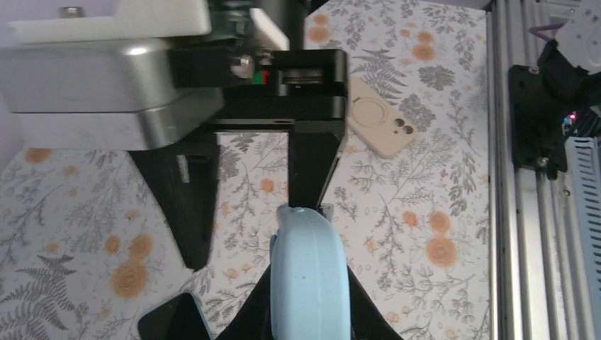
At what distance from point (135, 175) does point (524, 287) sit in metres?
0.545

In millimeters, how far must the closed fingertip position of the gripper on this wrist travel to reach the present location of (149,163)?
82

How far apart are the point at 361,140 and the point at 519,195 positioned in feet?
0.775

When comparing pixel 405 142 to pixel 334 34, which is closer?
pixel 405 142

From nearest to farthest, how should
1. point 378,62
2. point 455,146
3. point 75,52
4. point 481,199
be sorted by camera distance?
point 75,52 < point 481,199 < point 455,146 < point 378,62

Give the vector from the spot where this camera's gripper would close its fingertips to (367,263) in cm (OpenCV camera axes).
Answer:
(8.2, 8.6, 29.7)

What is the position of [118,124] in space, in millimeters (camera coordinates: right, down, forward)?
(-45, -11, 74)

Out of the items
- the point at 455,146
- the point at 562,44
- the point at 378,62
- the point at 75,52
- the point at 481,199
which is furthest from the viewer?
the point at 378,62

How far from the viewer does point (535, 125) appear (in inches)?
18.16

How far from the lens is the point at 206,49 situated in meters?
0.077

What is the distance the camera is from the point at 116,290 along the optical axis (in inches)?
14.95

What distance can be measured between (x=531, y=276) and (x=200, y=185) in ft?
1.404

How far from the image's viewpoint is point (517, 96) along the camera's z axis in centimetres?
49.1

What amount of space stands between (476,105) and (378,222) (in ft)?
0.883

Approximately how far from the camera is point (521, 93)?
1.617ft

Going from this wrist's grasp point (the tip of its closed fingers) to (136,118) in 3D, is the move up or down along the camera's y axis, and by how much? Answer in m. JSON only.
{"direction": "up", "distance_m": 0.047}

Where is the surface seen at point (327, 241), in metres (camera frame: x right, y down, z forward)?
(0.006, 0.016, 0.068)

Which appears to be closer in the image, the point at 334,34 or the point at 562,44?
the point at 562,44

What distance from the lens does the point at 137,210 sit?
1.397 ft

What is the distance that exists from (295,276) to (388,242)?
367mm

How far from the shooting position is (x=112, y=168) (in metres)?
0.455

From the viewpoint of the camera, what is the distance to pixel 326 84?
0.124 metres

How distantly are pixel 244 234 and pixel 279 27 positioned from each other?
1.055 feet

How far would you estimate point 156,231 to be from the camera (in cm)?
41.3

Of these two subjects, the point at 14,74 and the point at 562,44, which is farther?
the point at 562,44

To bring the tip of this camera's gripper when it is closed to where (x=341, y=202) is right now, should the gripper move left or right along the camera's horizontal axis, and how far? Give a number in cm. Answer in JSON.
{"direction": "right", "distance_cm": 5.4}

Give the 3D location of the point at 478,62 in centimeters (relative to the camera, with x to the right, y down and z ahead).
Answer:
(31.5, -19.0, 54.1)
